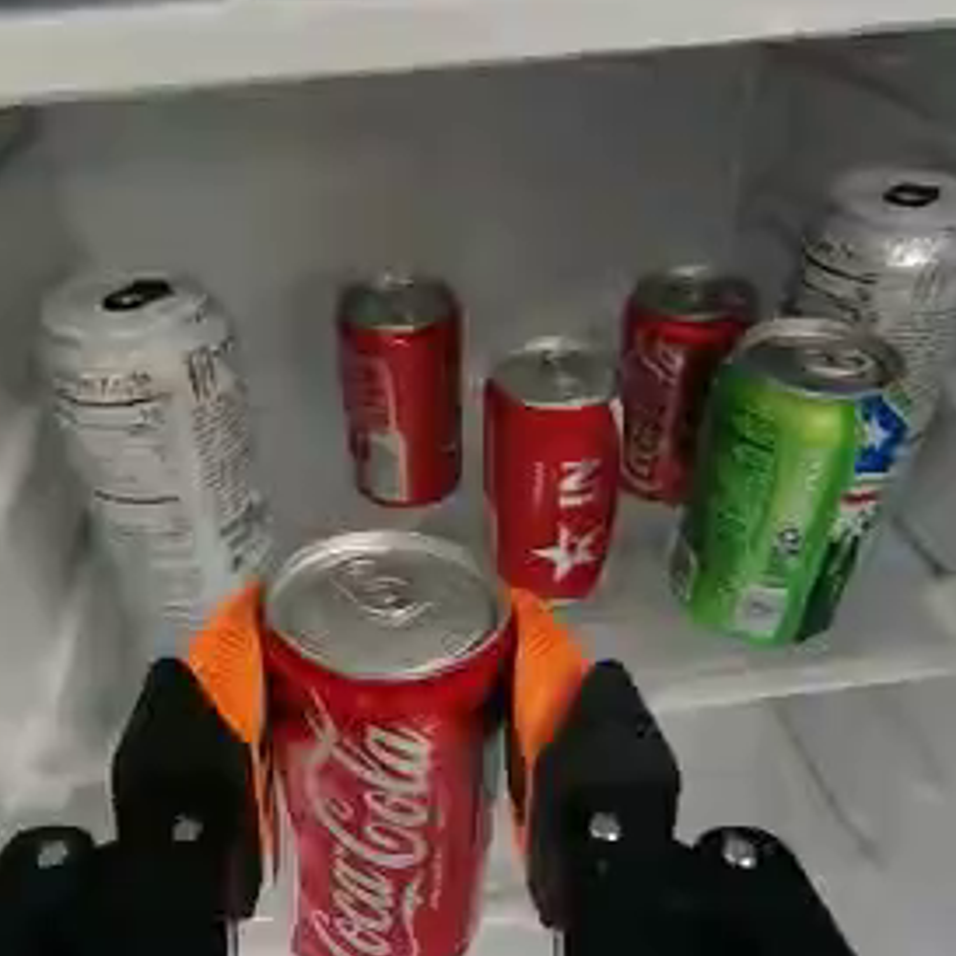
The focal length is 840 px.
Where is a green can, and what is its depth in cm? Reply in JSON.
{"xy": [803, 428], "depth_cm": 27.4}
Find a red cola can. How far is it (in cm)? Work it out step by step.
Position in the image: (548, 407)
Edge pixels: (485, 469), (614, 469)
Span in the image = 614 - 485 = 129 px
True span ≈ 5.0 cm
Depth = focal length × true span / span in the image = 840 × 5.0 / 129 = 32.6 cm
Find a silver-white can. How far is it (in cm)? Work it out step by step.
Position in the image: (134, 348)
Edge pixels: (78, 472), (248, 433)
Span in the image = √((248 - 78)² + (472 - 433)²) = 174 px
True span ≈ 5.8 cm
Depth = focal length × true span / span in the image = 840 × 5.8 / 174 = 28.0 cm
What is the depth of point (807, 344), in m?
0.294
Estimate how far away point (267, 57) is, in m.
0.183
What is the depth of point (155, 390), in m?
0.263
